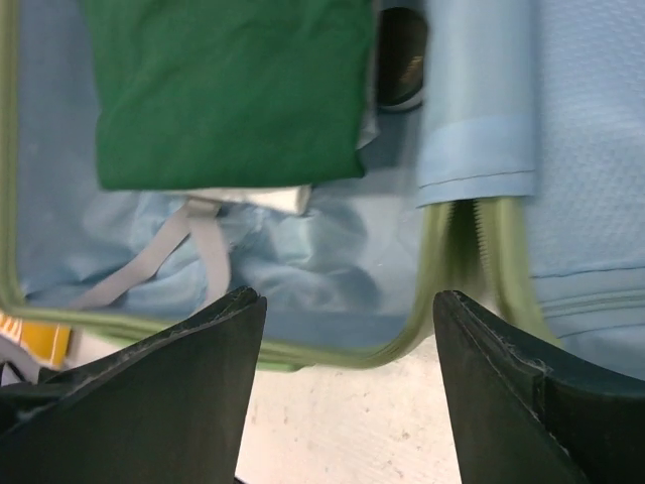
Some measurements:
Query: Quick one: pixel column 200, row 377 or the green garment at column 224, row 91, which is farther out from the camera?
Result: The green garment at column 224, row 91 sits farther back.
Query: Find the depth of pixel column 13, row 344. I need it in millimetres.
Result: Looks like 638 mm.
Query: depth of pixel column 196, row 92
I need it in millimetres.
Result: It's 308 mm away.
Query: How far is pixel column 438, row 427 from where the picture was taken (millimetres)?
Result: Roughly 294 mm from the viewpoint.
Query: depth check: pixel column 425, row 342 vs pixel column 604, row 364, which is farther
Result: I'd go with pixel column 425, row 342.
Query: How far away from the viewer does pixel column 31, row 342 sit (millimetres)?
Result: Approximately 564 mm.
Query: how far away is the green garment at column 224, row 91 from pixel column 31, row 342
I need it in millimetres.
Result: My estimate is 456 mm.
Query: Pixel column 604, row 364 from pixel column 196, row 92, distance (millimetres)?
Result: Somewhere around 287 mm.
